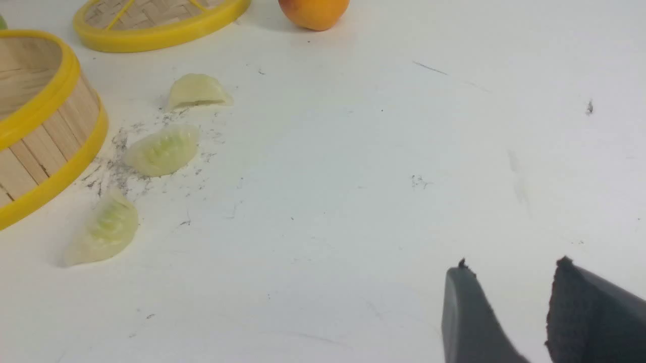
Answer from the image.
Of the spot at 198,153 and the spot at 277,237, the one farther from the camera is the spot at 198,153.
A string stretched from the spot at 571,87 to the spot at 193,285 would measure 331 millimetres.
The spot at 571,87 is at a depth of 380 millimetres.
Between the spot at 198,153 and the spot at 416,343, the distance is 230 millimetres.
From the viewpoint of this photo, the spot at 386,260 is 274 millimetres away.
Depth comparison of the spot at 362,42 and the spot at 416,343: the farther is the spot at 362,42.
